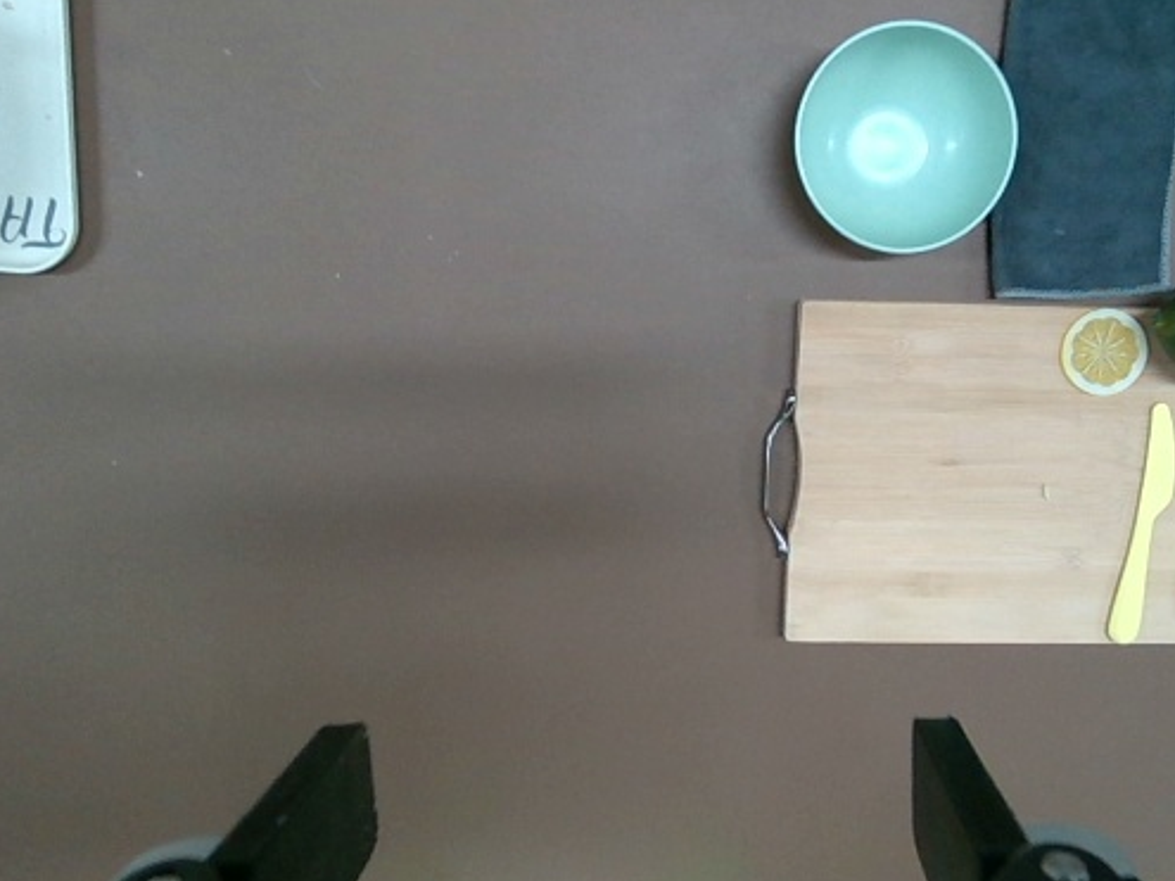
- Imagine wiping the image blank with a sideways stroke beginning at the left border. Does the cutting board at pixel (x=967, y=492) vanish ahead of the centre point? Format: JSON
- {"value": "no"}
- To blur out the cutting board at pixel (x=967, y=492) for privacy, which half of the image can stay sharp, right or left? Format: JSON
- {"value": "left"}
